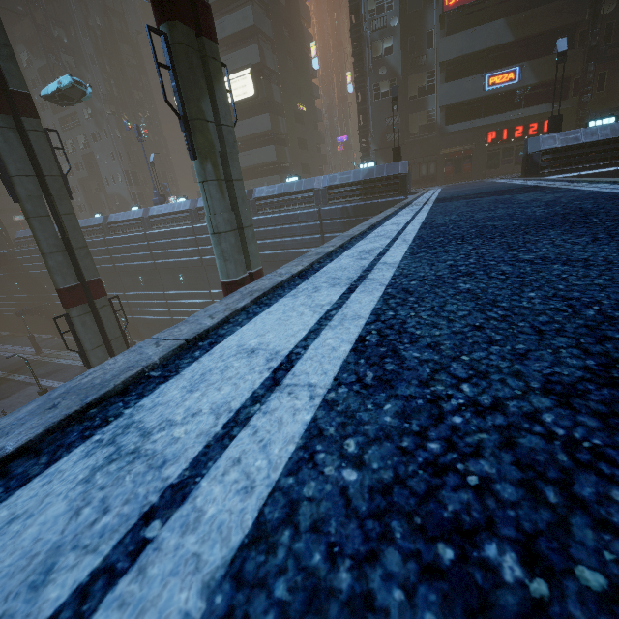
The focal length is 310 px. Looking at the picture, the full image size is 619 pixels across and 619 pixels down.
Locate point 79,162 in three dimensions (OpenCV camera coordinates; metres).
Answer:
(-36.23, -23.26, 48.81)

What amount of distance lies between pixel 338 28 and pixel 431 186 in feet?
173

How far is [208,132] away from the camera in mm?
10359

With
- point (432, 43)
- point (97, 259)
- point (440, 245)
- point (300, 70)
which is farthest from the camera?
point (300, 70)

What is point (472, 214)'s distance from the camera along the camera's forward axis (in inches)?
191

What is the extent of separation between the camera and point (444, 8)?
904 inches

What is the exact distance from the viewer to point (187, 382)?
1241mm

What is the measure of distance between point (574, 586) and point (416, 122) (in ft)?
114

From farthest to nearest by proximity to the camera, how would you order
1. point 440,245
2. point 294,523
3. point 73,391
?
1. point 440,245
2. point 73,391
3. point 294,523

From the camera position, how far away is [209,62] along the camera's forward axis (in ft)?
34.1

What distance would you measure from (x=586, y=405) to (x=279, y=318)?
130 centimetres

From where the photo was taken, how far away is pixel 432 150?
2902 centimetres

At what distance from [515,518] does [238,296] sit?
6.28 ft

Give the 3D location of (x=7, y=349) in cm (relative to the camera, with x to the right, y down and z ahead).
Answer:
(-3925, 521, 4019)

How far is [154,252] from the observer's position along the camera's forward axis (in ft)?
98.7

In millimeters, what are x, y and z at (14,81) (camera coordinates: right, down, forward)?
(-13448, -10401, 14133)

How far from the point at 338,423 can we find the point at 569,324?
1015 millimetres

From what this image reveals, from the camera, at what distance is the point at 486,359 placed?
41.6 inches

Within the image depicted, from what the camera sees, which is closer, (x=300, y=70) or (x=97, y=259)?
(x=97, y=259)

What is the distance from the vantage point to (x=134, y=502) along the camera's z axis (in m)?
0.72

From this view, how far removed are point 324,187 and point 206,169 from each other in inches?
520

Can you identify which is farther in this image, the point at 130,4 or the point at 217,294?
the point at 130,4

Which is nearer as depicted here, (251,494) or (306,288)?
(251,494)
